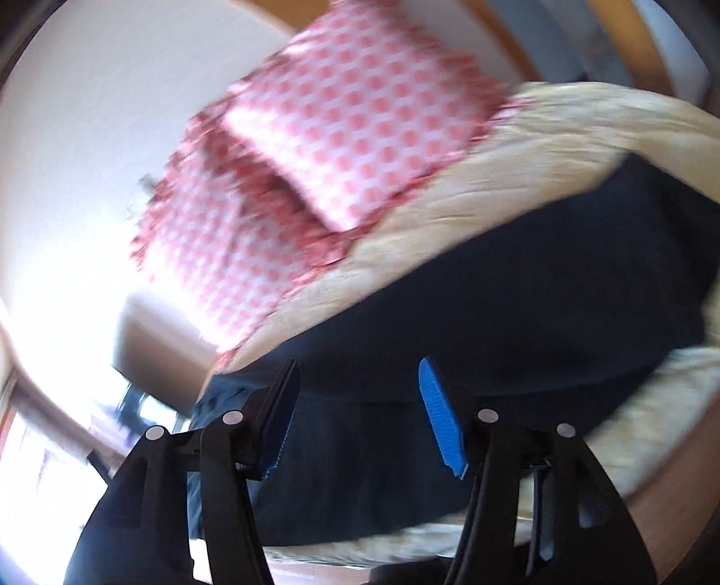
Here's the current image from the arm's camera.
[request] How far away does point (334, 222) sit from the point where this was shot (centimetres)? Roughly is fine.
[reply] 51
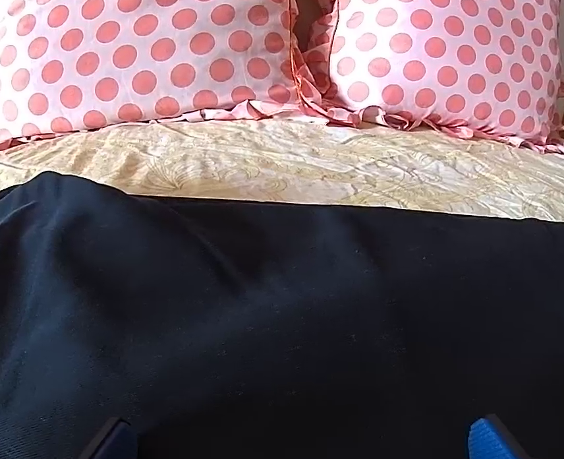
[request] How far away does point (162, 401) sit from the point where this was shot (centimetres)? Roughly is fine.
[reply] 12
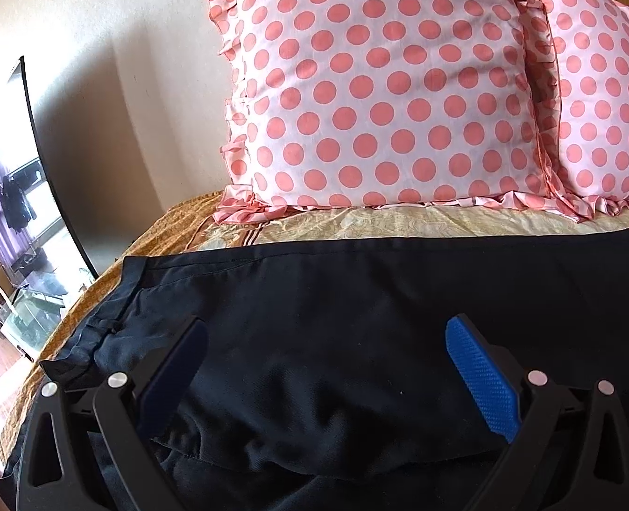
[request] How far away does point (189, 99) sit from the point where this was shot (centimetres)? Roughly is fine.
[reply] 45
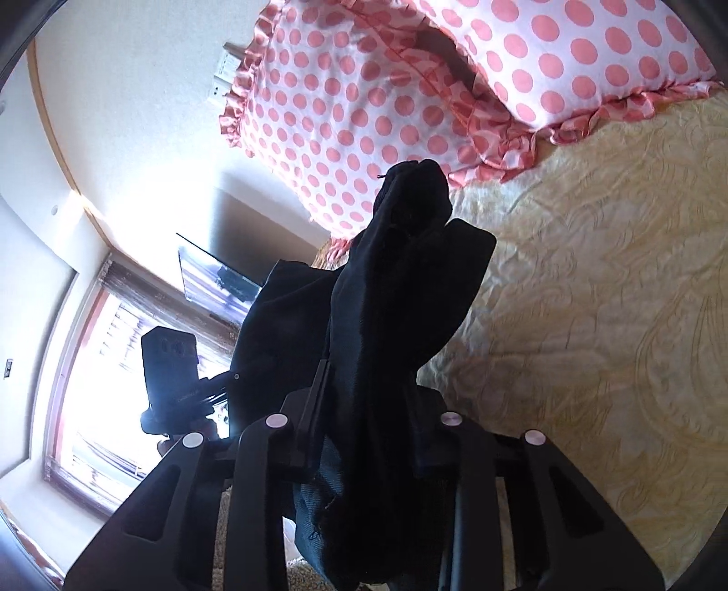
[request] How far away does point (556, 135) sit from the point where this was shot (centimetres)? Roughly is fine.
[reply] 21
